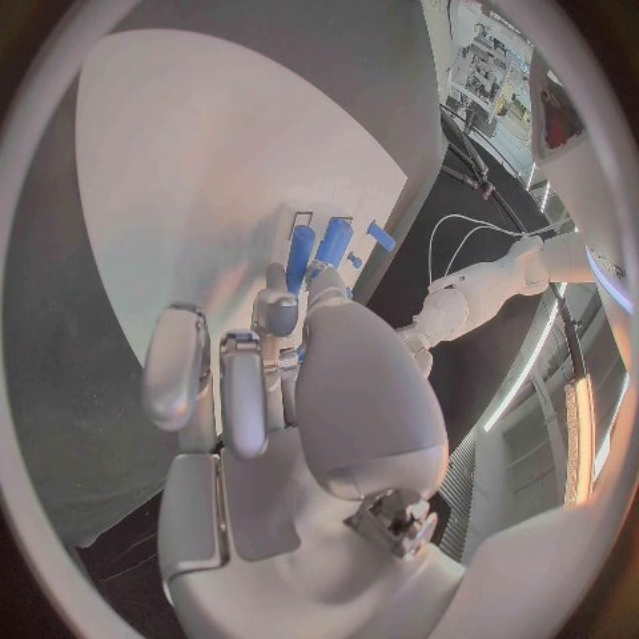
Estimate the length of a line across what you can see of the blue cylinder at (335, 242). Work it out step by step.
Real size ≈ 2.1 cm
Edges: (324, 237), (346, 247)
Size in the image = √((346 - 324)² + (247 - 237)²) = 24 px
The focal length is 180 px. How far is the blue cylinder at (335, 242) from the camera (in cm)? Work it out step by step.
Distance from the camera = focal length × real size / size in the image = 180 × 2.1 / 24 = 15.8 cm
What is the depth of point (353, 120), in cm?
10.9
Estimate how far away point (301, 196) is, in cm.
12.2
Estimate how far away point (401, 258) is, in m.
0.711
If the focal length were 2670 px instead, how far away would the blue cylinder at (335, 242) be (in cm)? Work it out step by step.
Distance from the camera = focal length × real size / size in the image = 2670 × 2.1 / 24 = 233.6 cm
